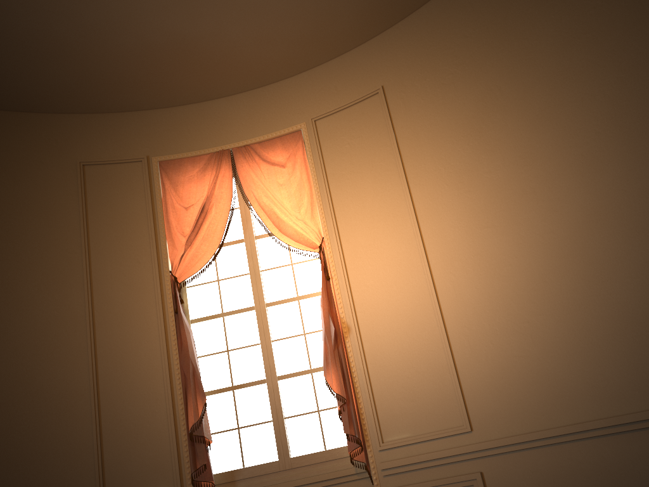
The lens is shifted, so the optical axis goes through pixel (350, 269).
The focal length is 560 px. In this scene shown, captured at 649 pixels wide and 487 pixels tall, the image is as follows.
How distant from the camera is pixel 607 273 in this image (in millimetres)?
3389

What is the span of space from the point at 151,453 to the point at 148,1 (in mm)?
3266

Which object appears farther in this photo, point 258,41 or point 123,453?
point 258,41

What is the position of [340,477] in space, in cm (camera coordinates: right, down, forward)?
(-8, 159, 428)

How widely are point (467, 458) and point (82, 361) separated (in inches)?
115

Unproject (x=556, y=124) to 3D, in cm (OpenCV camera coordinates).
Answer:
(135, -95, 369)

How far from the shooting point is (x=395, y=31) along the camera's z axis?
470 cm

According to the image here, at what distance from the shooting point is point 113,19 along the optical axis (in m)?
4.08

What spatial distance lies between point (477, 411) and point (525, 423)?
326mm

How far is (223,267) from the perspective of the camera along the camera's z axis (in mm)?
4881

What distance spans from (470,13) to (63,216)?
361cm

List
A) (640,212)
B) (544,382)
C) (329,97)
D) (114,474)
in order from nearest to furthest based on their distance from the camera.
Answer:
(640,212) → (544,382) → (114,474) → (329,97)

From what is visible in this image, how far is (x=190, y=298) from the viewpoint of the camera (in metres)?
4.82

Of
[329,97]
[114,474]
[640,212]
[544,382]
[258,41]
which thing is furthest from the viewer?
[329,97]

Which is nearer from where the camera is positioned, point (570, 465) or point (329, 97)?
point (570, 465)

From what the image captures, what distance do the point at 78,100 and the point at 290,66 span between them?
1.84 metres

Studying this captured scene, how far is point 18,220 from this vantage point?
14.6 feet

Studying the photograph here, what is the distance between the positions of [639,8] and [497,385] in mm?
2445

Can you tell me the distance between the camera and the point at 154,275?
4.59 meters

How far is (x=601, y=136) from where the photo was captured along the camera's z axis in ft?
11.3

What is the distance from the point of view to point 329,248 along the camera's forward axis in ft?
14.9

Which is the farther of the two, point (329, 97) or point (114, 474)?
point (329, 97)

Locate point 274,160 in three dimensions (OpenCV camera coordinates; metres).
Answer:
(-0.66, -0.95, 4.89)
